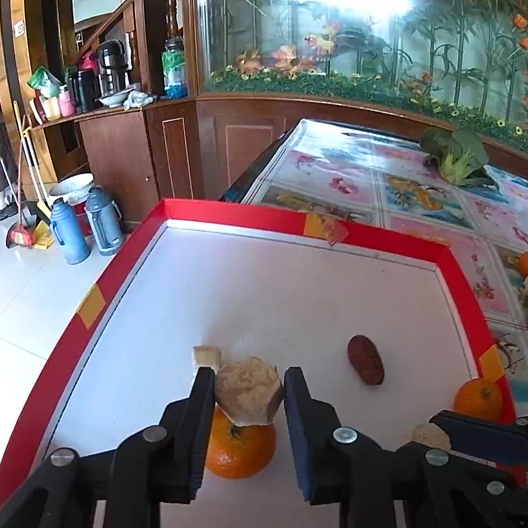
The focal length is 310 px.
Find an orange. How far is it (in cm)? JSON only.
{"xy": [238, 452], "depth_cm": 11.2}
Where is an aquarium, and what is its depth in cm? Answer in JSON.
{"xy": [321, 41], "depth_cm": 91.2}
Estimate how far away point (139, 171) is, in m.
1.337
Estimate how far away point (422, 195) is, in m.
0.363
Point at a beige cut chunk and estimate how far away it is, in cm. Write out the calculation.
Location: (249, 391)
Edges: (247, 358), (251, 425)
Span in pixels = √((251 - 247)² + (425 - 358)²) = 67 px
True span ≈ 2.6 cm
Depth = focal length · true span / span in pixels = 310 · 2.6 / 67 = 12.0 cm
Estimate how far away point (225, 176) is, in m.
1.442
